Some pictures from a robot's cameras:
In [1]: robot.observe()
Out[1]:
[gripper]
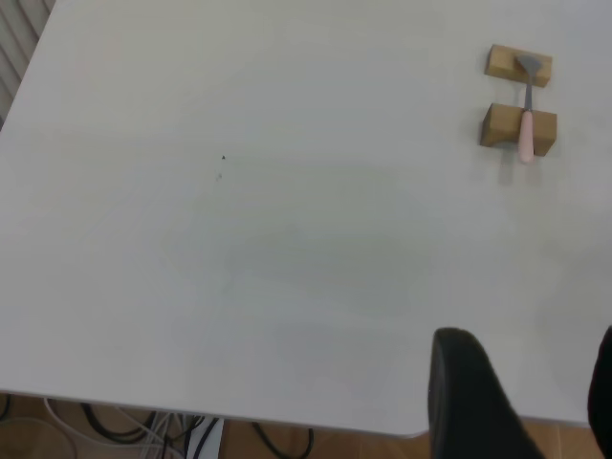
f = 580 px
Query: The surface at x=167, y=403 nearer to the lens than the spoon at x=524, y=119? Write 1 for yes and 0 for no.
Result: 1
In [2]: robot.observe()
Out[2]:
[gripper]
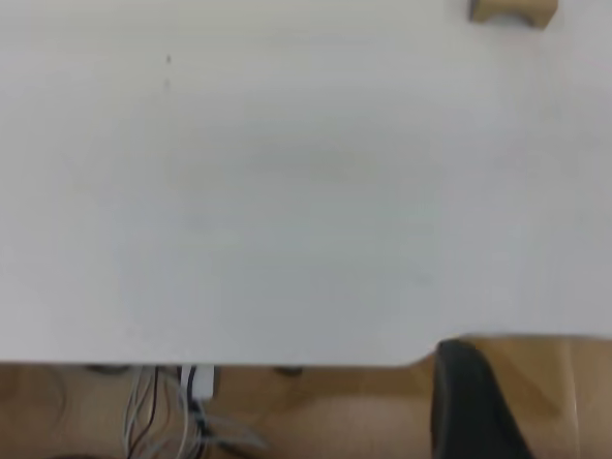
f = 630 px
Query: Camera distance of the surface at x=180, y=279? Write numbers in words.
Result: forty-six centimetres
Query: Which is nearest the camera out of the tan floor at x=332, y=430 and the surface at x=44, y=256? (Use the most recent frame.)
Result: the surface at x=44, y=256
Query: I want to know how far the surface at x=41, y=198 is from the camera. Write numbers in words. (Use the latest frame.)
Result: forty-eight centimetres
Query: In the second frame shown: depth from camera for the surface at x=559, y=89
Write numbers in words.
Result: fifty centimetres
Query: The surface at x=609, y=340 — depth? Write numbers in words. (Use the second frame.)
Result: forty-five centimetres
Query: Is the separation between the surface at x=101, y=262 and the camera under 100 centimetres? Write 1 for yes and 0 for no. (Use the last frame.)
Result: 1
